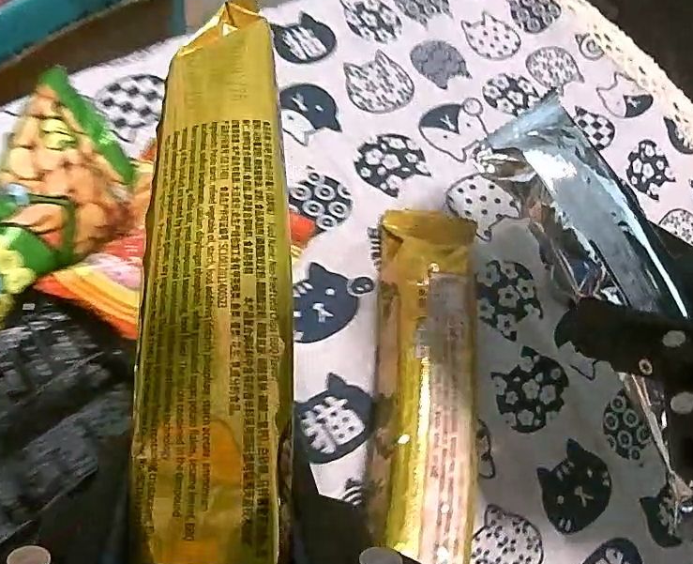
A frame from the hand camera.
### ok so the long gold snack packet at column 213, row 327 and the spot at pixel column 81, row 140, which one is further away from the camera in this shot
spot at pixel column 81, row 140

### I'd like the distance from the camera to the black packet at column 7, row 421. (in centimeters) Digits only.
16.5

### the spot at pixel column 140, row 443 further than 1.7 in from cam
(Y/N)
Y

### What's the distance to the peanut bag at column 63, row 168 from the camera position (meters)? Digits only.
0.200

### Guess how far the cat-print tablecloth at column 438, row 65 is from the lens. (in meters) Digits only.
0.331

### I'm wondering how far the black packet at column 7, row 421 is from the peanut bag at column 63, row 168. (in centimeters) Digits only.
10.0

